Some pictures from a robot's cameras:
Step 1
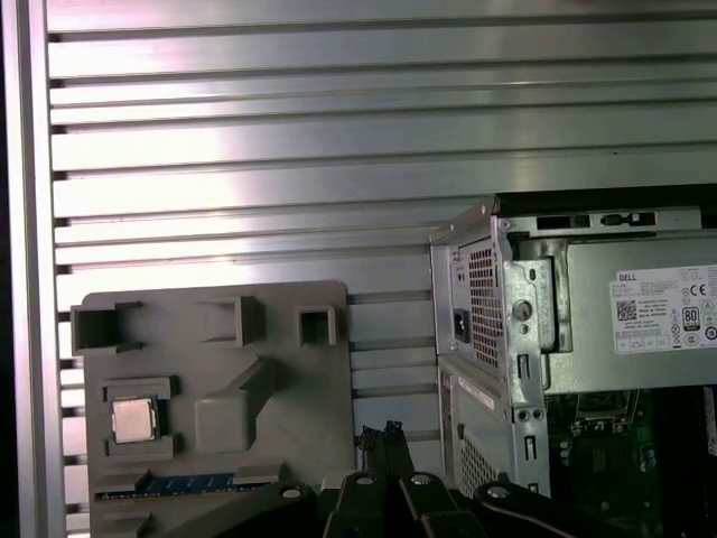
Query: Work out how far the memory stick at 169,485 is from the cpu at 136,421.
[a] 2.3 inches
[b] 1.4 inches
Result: [a]
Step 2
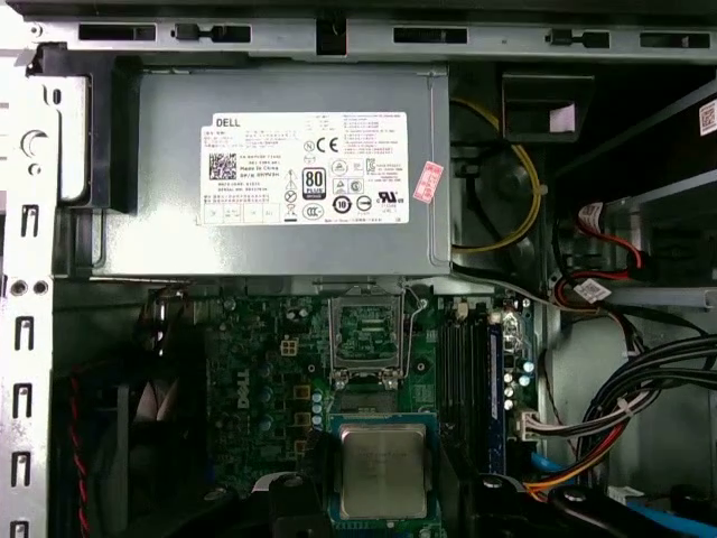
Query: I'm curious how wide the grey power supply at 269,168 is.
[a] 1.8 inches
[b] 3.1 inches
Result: [b]
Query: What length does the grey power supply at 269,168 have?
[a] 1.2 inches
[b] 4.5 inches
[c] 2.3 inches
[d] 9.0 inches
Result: [b]
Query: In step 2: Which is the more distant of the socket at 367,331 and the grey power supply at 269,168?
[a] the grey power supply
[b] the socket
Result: [b]
